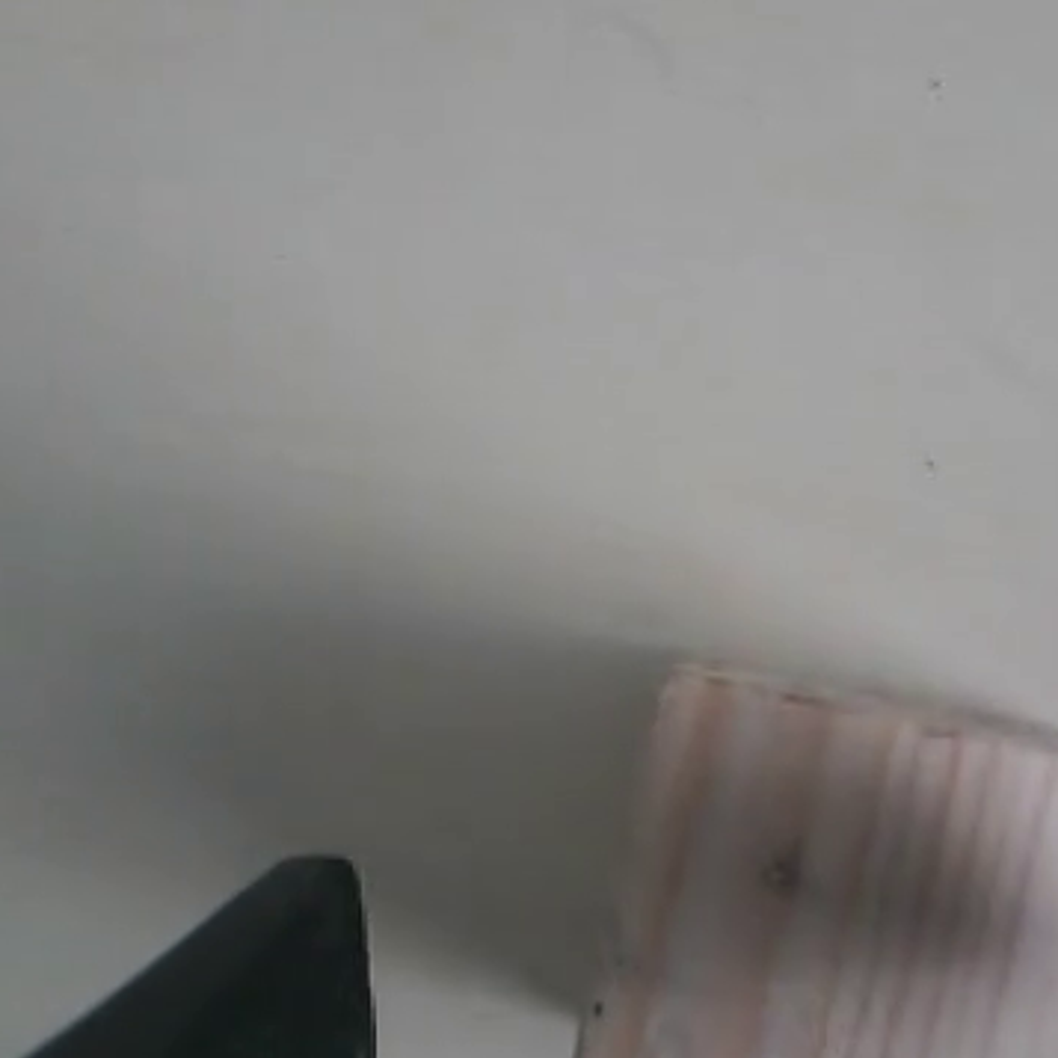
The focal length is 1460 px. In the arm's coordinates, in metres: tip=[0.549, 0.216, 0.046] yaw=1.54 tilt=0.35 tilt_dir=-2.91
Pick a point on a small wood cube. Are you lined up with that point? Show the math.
Small wood cube: pixel (846, 1020)
Going straight down, the gripper lands at: (781, 907)
Error right in the image ≈ 0.006 m
Error up in the image ≈ -0.010 m
Image right, in the arm's axes = (cos(yaw), sin(yaw)) = (cos(1.54), sin(1.54)) = (0.031, 1.000)
Image up, in the arm's axes = (-sin(yaw), cos(yaw)) = (-1.000, 0.031)
Move = error right * image right + error up * image up = 0.006 * (0.031, 1.000) + (-0.010) * (-1.000, 0.031) = (0.010, 0.006) m
New position = tip + move = (0.549, 0.216) + (0.010, 0.006) = (0.559, 0.222) m
Distance to move = sqrt(0.010^2 + 0.006^2) = 0.012 m
Lined up (within 0.02 m)? 0.012 < 0.02, so yes
